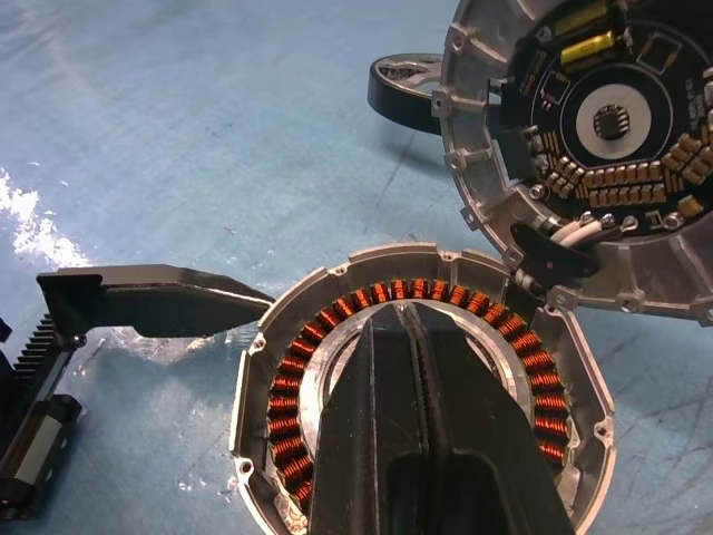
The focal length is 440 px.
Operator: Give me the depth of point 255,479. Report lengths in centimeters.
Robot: Depth: 10.7 cm.
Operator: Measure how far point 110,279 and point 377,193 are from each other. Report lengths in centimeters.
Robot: Close to 12.5 cm.
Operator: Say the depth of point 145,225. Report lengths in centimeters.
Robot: Close to 23.1 cm.
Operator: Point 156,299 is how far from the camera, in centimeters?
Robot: The depth is 14.7 cm.
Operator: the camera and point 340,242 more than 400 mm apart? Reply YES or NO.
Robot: NO
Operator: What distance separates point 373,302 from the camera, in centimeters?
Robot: I'd estimate 14.3 cm.
